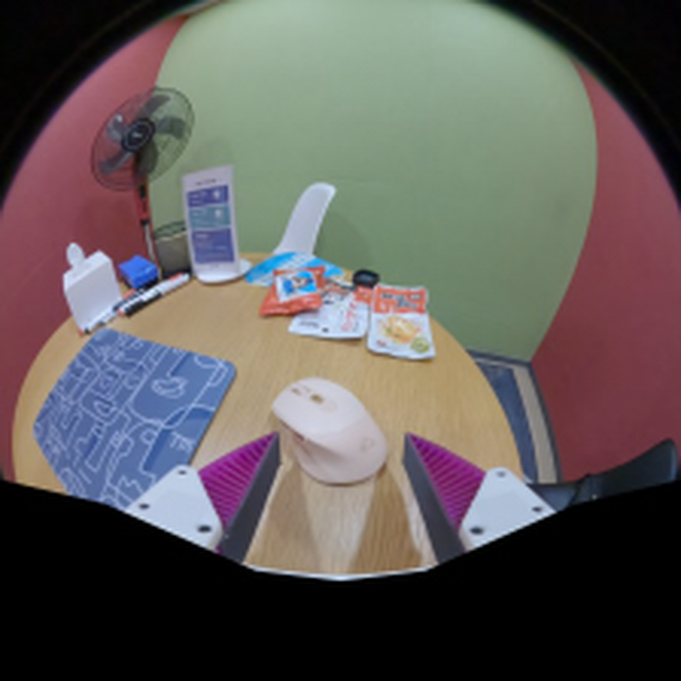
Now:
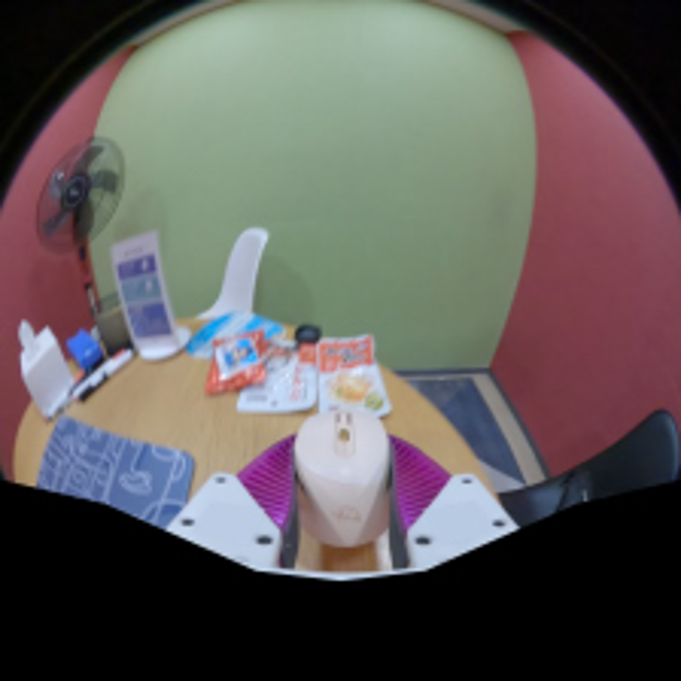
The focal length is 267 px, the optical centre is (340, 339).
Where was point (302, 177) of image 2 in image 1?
[373, 141]
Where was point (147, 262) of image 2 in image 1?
[219, 192]
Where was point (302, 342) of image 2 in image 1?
[359, 284]
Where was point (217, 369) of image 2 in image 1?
[275, 293]
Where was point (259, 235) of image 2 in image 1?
[327, 190]
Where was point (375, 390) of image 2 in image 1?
[423, 336]
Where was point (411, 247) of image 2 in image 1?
[474, 225]
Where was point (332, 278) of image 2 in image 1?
[393, 241]
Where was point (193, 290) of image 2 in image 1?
[253, 236]
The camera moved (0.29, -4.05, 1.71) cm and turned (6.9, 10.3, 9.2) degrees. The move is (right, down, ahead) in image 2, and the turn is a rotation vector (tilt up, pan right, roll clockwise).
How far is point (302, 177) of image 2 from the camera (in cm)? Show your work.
In image 1: (373, 141)
Lens distortion: too large to triangulate
Estimated depth ≈ 90.9 cm
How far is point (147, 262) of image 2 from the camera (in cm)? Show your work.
In image 1: (219, 192)
Lens distortion: too large to triangulate
Estimated depth ≈ 30.0 cm
